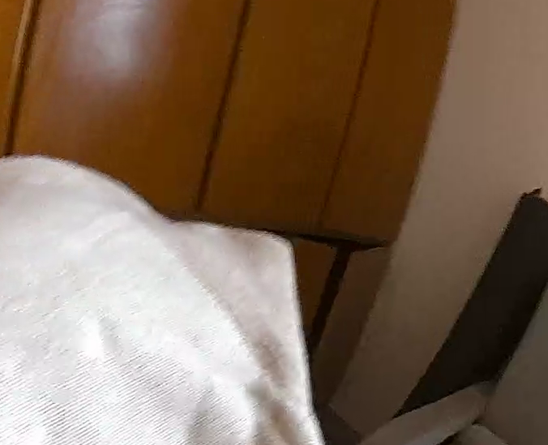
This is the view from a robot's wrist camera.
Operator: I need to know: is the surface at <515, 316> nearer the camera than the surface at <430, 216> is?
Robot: yes
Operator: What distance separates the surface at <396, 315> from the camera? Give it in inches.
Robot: 49.6 inches
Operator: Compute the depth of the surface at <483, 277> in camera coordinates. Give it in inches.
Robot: 42.6 inches
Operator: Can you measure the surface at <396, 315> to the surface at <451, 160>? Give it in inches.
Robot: 16.6 inches
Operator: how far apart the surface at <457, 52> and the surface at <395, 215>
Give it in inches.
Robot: 18.0 inches
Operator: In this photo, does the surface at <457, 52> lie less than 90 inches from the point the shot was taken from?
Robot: yes
